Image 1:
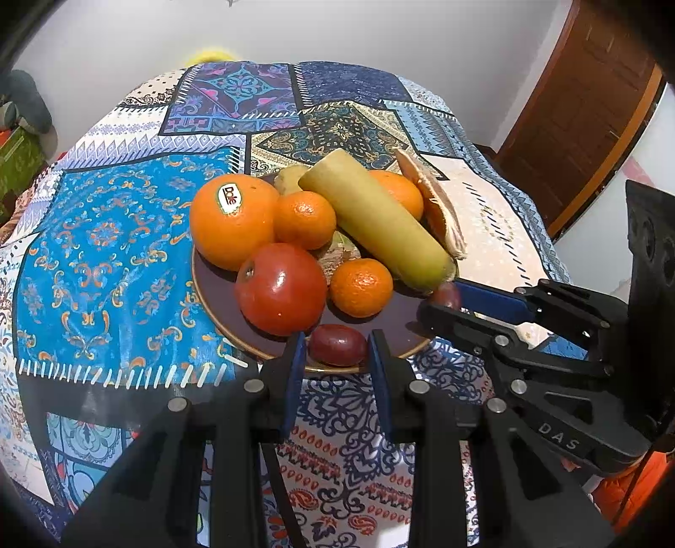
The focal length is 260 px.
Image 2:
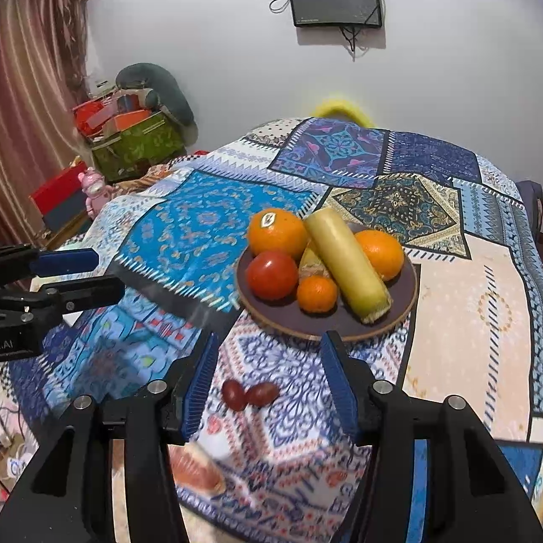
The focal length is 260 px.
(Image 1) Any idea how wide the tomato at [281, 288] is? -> 0.047 meters
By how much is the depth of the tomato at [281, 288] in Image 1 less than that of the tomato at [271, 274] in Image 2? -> 0.115 meters
